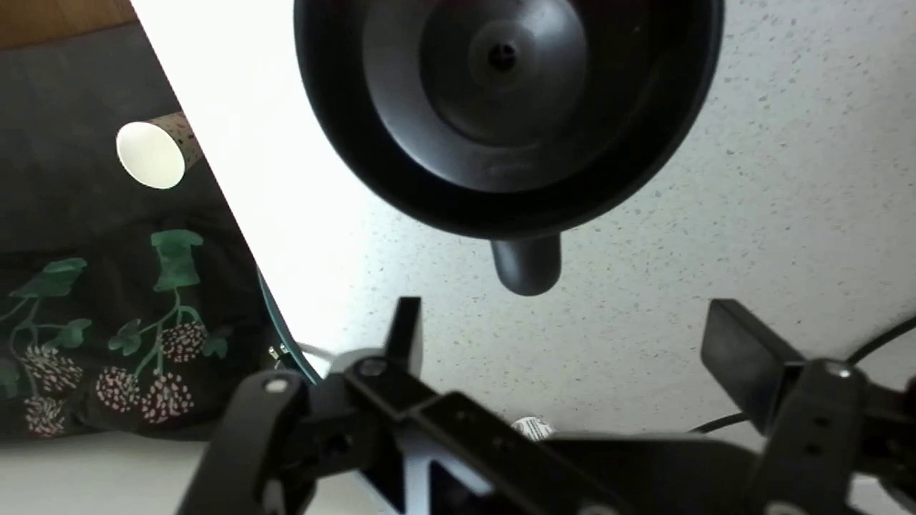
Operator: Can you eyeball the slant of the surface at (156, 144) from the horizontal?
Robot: 7°
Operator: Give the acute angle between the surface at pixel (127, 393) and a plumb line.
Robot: 58°
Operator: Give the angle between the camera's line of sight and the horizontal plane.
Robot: 57°
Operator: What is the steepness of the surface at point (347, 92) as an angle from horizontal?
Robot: 10°
